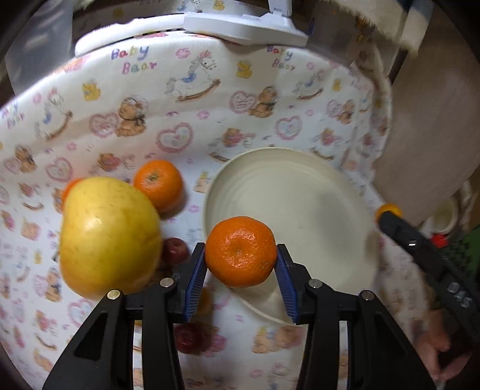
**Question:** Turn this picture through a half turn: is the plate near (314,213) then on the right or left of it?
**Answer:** left

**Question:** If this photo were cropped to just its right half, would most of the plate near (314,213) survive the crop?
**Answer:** yes

